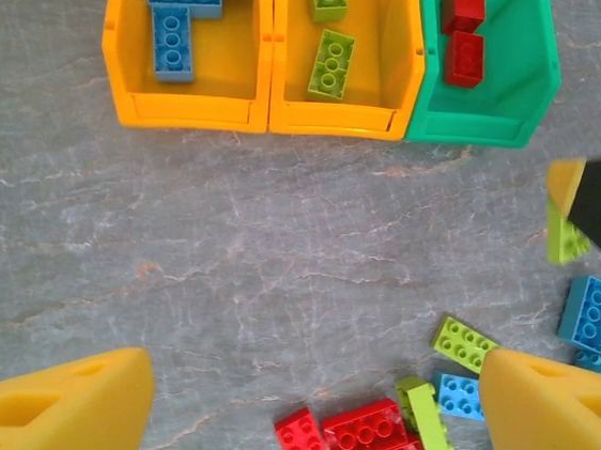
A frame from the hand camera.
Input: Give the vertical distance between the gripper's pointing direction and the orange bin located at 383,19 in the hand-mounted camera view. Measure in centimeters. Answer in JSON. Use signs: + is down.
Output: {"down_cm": -6.4}
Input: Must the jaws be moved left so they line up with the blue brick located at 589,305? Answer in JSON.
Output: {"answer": false}
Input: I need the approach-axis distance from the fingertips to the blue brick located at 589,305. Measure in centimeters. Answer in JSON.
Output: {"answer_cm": 24.9}
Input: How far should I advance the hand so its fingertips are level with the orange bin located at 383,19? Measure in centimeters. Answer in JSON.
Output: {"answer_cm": 37.6}
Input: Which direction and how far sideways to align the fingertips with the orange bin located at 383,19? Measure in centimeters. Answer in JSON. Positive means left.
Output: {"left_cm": -6.4}
